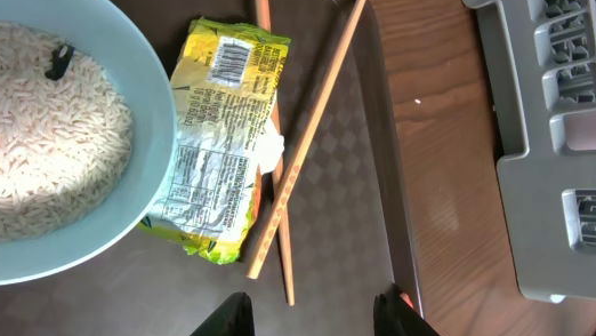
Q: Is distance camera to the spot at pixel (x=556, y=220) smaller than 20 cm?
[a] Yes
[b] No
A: b
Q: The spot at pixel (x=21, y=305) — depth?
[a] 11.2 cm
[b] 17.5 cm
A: b
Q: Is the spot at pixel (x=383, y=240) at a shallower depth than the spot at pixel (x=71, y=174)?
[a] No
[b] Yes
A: a
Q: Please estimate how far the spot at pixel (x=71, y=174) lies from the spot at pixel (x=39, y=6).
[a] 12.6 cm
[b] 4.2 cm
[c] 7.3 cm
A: c
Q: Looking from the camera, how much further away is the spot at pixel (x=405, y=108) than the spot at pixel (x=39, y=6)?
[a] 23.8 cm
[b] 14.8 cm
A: b
